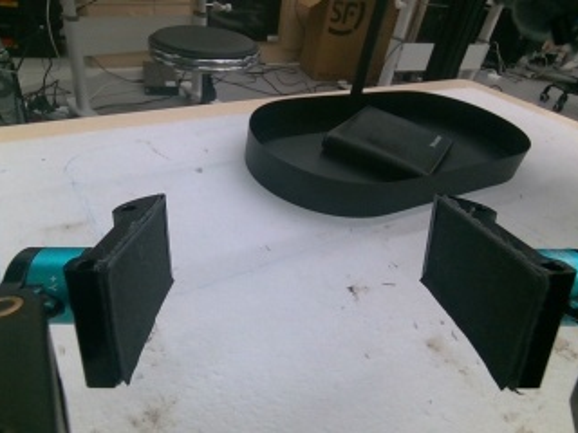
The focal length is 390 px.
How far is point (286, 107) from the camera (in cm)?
37.7
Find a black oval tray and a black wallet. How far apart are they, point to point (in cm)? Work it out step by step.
Black oval tray: pixel (335, 188), depth ≈ 27.4 cm
Black wallet: pixel (380, 141), depth ≈ 36.0 cm
Difference in the image plane ≈ 7.5 cm
Depth difference = 36.0 − 27.4 = 8.6 cm
Distance = √(difference in the image plane² + depth difference²) = √(7.5² + 8.6²) = 11.4 cm
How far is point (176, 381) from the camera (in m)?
0.17
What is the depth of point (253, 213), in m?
0.28
